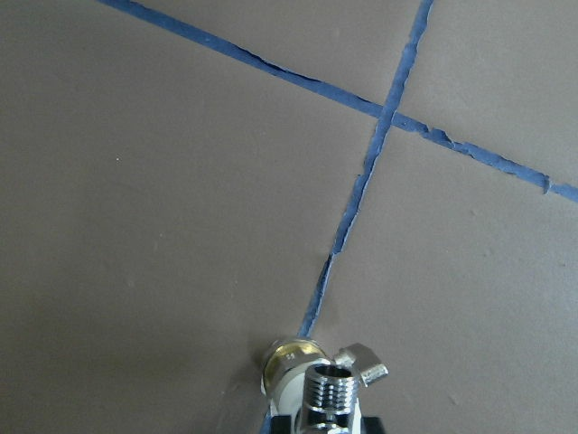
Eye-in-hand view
Input: So how far away from us is the point at column 215, row 226 in this picture?
Output: About 10.8in.
Input: camera to the point at column 411, row 146 distance pls
Output: About 11.6in.
Input: Not the pixel distance, the real one: how far is the point at column 371, row 266 from the point at column 440, row 309?
Output: About 2.2in.
Input: Estimate depth: the point at column 440, row 309.
Output: About 11.2in.
Input: Given 6in, is the point at column 371, row 266 nearer the camera than that?
Output: No.
Input: Checking: how far is the point at column 129, row 37 from the point at column 215, row 226?
Output: About 5.6in.
Input: What's the depth of the point at column 127, row 324 in this frame?
Output: About 10.3in.
